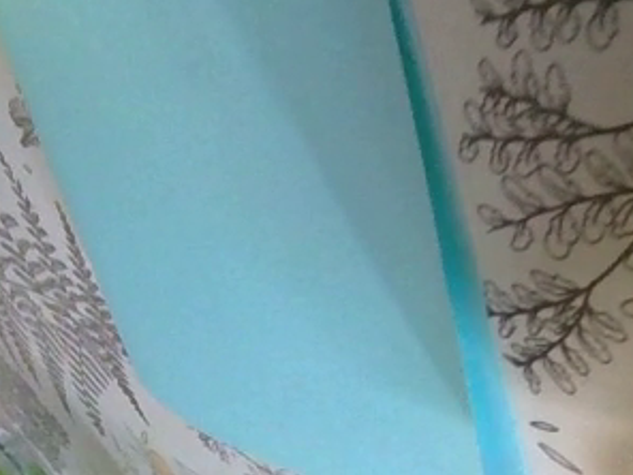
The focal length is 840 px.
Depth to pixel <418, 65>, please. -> About 0.081 m.
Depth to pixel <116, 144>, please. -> About 0.142 m.
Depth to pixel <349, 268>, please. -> About 0.108 m.
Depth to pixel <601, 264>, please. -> About 0.075 m.
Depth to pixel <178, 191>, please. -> About 0.134 m.
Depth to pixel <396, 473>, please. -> About 0.127 m.
